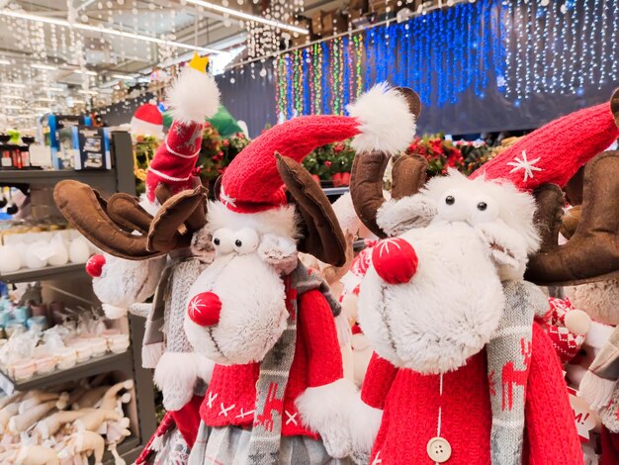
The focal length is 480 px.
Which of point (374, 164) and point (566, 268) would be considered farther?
point (374, 164)

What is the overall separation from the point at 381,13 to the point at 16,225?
15.9 feet

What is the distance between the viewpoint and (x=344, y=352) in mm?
1251

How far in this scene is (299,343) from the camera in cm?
95

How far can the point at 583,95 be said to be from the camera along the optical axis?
4.24m

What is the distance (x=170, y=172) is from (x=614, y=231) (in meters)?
0.87

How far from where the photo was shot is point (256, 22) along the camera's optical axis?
6.06 metres

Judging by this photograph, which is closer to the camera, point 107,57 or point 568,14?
point 568,14

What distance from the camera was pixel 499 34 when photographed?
4.70m

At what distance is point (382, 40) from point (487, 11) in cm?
131

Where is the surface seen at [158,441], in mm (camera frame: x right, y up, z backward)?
(-369, -512, -1174)

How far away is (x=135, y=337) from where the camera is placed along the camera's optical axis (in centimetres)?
203

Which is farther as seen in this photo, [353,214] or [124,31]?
[124,31]

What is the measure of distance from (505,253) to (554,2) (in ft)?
15.0

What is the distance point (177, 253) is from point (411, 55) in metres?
4.99

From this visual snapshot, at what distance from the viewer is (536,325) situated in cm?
69

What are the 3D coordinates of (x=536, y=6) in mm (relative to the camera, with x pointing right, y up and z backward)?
(2063, 2054, -4355)

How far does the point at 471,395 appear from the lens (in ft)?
2.27

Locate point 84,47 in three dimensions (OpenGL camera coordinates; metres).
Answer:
(-3.73, 3.06, -7.94)

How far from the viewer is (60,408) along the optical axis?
196cm

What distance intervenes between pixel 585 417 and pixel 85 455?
175cm

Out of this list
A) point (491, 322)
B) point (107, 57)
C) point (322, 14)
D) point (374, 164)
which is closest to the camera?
point (491, 322)

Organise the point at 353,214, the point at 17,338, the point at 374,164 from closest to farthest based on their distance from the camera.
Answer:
the point at 374,164
the point at 353,214
the point at 17,338
